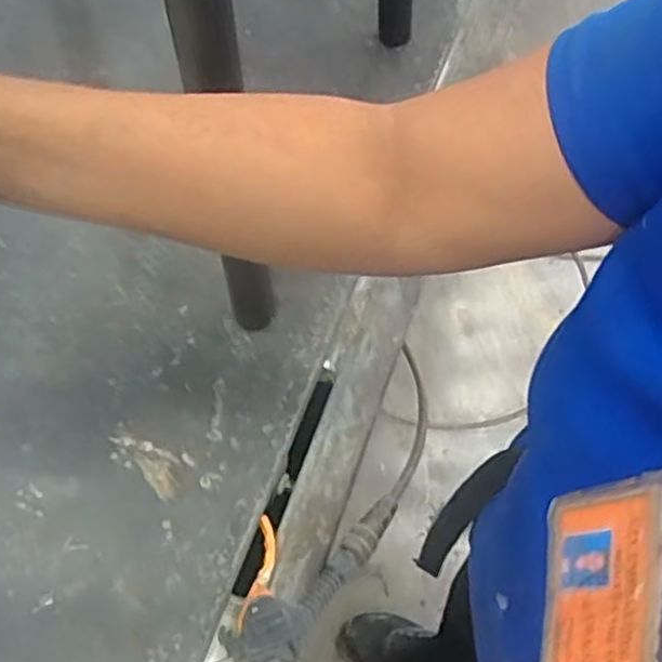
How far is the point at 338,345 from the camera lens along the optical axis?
0.698 metres

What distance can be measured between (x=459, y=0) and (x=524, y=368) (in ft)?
2.550

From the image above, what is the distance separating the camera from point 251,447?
0.646m

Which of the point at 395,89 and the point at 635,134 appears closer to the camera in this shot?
the point at 635,134

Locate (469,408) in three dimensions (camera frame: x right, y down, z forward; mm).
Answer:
(281, 157, 1488)

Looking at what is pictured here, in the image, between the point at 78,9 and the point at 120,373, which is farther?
the point at 78,9

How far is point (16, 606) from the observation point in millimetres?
571

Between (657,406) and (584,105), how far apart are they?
0.118 meters

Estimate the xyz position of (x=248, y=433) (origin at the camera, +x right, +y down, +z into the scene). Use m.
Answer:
(-0.074, 0.092, 0.652)

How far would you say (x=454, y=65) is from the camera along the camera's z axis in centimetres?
89.1

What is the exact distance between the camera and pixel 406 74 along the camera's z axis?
87.7 cm

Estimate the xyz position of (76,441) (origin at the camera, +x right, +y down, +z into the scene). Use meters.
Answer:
(-0.224, 0.098, 0.638)

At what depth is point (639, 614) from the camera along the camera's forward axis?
253mm

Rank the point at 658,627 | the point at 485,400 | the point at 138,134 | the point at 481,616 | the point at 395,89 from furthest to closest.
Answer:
the point at 485,400 → the point at 395,89 → the point at 481,616 → the point at 138,134 → the point at 658,627

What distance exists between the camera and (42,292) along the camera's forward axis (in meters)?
0.708

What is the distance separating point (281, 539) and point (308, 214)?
36.3 centimetres

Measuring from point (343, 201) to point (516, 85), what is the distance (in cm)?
8.4

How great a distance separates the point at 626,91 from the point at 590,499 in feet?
0.517

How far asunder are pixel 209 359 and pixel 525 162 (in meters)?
0.447

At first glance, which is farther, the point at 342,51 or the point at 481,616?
the point at 342,51

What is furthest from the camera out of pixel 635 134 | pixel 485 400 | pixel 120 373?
pixel 485 400

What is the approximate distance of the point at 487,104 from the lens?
0.307m

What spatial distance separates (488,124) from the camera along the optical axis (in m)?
0.304
